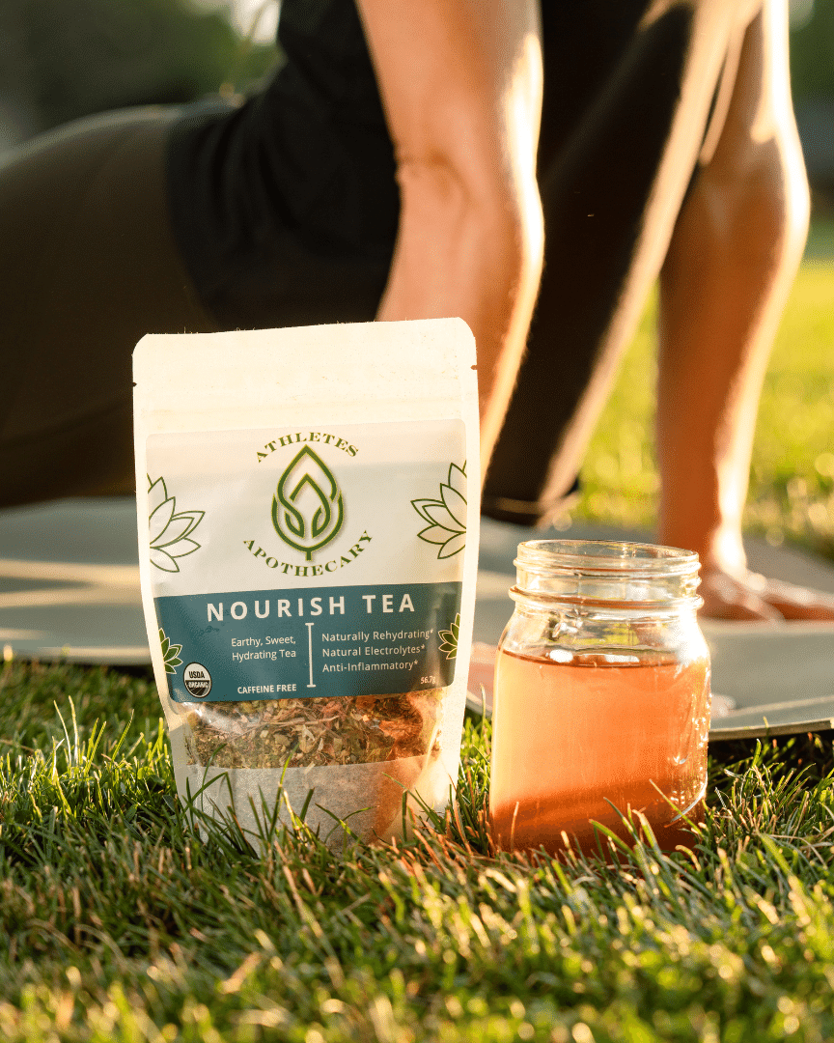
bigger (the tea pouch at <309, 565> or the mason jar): The tea pouch.
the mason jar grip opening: 3.2 in.
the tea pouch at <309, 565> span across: 5.1 in.
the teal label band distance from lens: 24.1 in.
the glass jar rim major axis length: 2.7 in.
